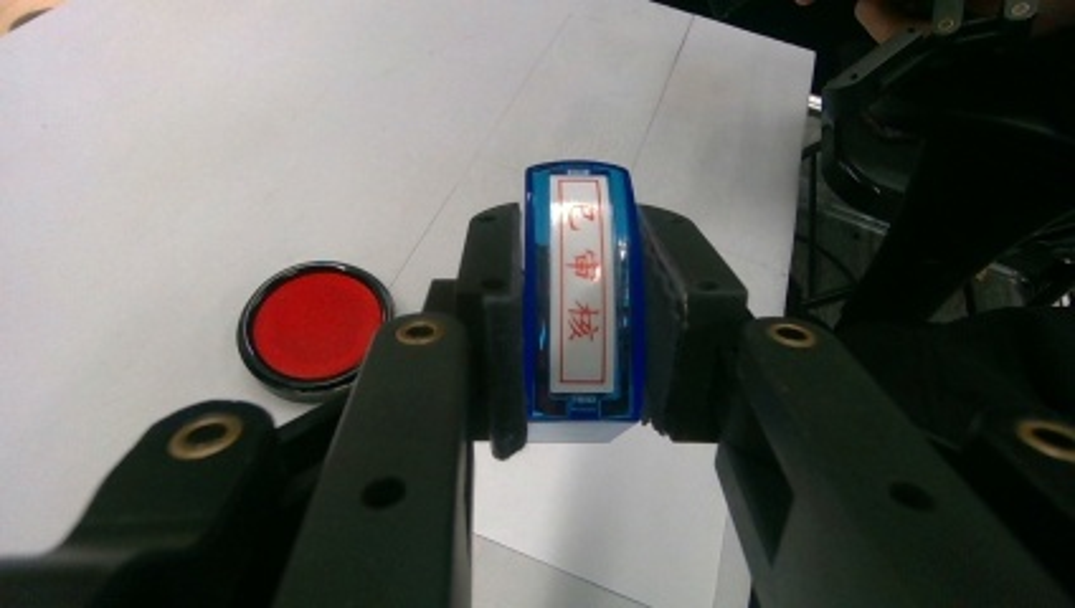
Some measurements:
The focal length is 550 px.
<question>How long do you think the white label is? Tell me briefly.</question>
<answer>Looks like 4.2 cm.</answer>
